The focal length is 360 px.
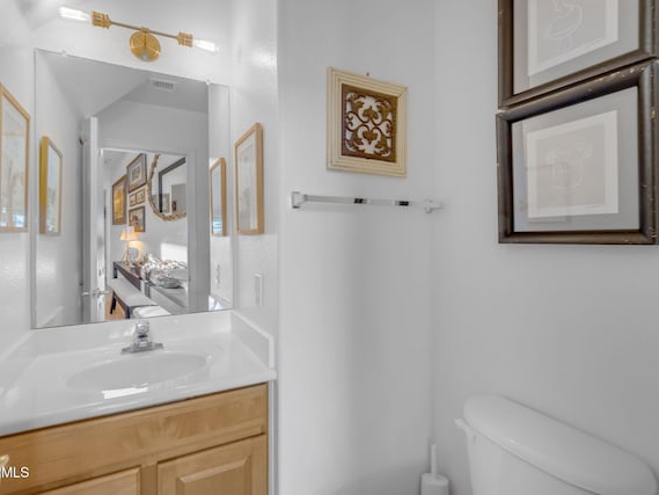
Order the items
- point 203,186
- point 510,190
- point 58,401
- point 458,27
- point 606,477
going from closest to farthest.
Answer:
point 606,477, point 58,401, point 510,190, point 458,27, point 203,186

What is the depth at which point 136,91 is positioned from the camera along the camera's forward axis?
1565 millimetres

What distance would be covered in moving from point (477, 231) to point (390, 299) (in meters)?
0.41

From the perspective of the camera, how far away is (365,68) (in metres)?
1.36

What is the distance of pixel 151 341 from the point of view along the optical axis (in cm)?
144

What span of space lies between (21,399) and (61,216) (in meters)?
0.73

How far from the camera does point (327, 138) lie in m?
1.28

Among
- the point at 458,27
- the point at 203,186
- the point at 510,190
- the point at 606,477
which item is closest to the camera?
the point at 606,477

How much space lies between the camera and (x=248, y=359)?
134cm

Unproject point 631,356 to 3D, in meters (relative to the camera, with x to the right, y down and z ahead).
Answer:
(0.76, 0.27, 0.94)

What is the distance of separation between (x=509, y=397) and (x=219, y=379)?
952 mm

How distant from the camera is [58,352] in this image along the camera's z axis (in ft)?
4.55

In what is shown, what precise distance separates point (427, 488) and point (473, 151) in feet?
4.21

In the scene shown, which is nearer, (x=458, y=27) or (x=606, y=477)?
(x=606, y=477)

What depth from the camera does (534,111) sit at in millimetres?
1118

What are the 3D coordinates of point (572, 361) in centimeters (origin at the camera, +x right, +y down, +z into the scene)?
(69, 32, 106)

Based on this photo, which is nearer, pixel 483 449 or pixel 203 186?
pixel 483 449

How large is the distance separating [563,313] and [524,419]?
33 cm

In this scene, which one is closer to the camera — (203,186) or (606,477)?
(606,477)

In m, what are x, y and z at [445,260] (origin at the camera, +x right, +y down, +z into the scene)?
(0.46, 0.05, 1.46)

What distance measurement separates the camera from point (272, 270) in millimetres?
1269

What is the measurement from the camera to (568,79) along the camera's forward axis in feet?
3.38

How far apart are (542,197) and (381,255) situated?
55 cm
